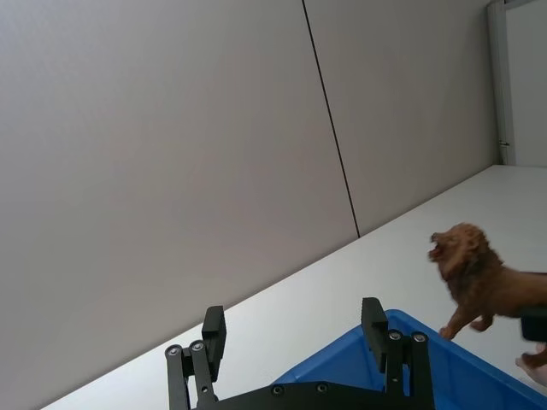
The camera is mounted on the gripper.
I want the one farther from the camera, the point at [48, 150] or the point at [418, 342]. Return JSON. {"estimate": "point at [48, 150]"}
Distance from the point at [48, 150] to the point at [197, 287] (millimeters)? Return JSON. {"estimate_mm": 282}
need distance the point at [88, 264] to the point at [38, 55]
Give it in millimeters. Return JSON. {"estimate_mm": 270}
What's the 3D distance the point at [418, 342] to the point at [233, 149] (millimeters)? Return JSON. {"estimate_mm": 428}
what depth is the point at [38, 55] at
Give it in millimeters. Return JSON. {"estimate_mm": 402}
